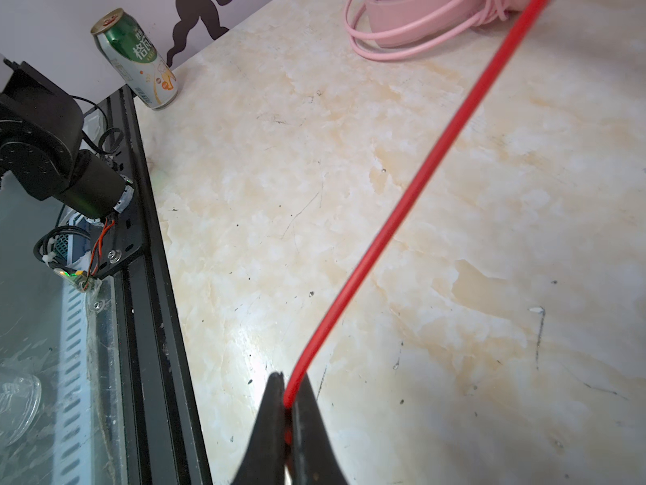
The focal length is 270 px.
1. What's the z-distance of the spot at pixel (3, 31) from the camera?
350 millimeters
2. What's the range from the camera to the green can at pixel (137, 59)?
342 millimeters
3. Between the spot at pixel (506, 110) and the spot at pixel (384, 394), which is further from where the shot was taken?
The spot at pixel (506, 110)
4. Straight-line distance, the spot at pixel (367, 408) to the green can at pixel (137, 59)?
474 millimeters
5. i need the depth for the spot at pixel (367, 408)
184 millimeters
